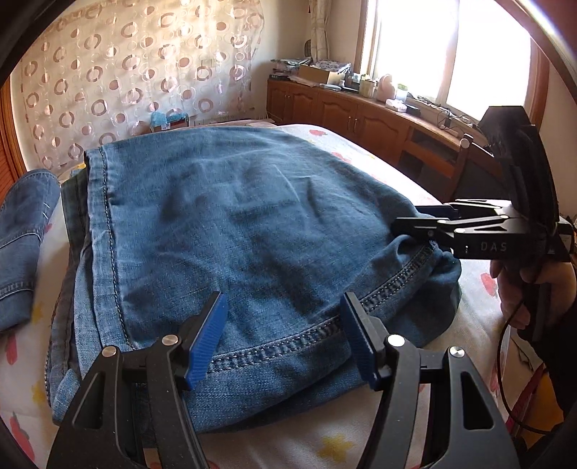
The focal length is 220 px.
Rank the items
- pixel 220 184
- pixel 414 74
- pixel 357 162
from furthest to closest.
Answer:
pixel 414 74 > pixel 357 162 > pixel 220 184

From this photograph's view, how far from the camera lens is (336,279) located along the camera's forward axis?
13.0cm

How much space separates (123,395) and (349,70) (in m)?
1.983

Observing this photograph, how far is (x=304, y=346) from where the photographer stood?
103 mm

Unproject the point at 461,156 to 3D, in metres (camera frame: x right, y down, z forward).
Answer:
(0.519, -0.251, 0.459)

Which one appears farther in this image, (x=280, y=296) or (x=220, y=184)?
(x=220, y=184)

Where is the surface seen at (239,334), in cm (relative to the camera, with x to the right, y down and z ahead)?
(-2.2, 4.7, 10.5)

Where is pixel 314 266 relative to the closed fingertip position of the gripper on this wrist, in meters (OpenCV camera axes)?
(0.019, -0.020, 0.003)

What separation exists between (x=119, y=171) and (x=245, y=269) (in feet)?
0.556

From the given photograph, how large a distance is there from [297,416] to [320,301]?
7.0cm

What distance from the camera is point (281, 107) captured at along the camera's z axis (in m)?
1.706

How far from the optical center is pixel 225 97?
1.586 m

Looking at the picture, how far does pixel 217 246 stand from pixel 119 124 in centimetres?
192.4

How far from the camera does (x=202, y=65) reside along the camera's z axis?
129.1 centimetres

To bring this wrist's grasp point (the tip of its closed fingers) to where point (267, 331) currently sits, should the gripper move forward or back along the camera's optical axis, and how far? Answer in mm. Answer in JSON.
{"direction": "back", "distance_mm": 23}

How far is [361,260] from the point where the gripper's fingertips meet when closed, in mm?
56

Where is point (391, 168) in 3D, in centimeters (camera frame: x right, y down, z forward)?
(17.7, -12.1, 32.1)

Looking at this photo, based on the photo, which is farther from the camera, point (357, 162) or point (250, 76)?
point (250, 76)

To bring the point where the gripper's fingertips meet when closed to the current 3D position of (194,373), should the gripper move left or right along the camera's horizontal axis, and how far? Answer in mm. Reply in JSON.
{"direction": "left", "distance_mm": 31}

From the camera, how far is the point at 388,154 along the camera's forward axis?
1.105 m

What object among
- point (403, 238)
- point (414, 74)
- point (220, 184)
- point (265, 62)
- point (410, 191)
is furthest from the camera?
point (265, 62)

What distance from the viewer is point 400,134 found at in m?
0.982

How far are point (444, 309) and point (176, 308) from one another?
0.590 ft

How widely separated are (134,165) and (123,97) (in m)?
1.776

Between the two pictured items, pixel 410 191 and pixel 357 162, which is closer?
pixel 410 191

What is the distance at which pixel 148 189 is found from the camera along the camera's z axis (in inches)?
6.66

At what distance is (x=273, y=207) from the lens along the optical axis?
0.538 ft
